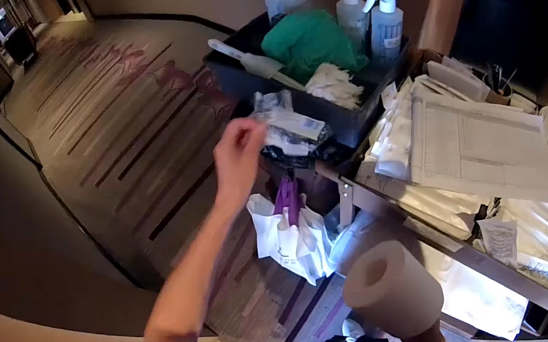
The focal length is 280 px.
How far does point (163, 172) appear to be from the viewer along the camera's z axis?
5.934 ft

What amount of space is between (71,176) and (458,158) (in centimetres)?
231.5

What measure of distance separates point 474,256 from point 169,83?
2.232 meters

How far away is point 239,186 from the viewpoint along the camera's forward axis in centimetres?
42.2

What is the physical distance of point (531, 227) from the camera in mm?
318

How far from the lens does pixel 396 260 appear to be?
0.976ft

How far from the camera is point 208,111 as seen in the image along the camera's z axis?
193.6 centimetres

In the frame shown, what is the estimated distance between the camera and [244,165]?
423mm

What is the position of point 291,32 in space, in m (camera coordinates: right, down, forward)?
(0.028, -0.276, 0.517)

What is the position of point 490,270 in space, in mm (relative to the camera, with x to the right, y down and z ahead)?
(384, 184, 379)

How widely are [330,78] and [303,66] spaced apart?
9.2 centimetres

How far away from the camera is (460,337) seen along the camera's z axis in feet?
2.949

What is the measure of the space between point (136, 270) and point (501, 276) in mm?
1846

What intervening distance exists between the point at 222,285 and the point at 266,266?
0.275 metres

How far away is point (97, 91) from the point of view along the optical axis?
2172mm

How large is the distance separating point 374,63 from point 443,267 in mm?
500

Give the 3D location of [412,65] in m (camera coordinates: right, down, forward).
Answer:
(0.330, -0.260, 0.597)

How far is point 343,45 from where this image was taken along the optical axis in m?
0.484
